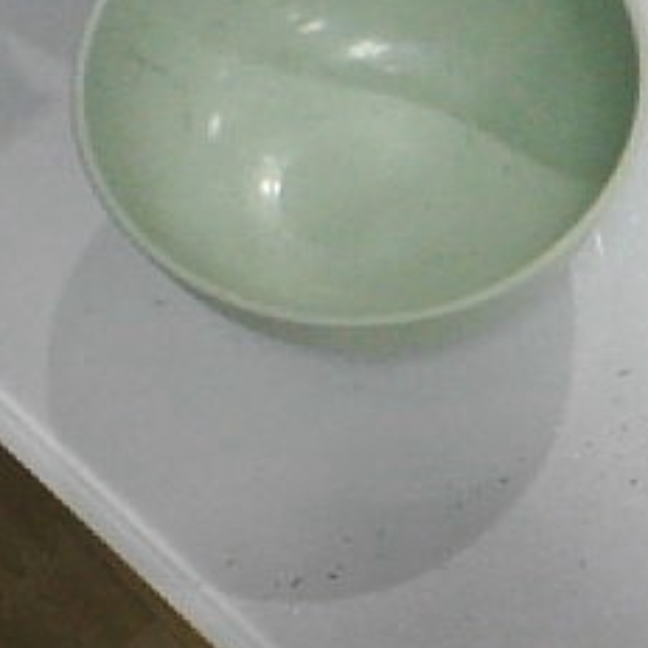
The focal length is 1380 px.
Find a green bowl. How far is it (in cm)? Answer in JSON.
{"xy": [363, 63], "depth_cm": 37.4}
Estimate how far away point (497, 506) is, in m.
0.347
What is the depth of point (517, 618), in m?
0.336
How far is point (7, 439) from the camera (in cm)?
35.6
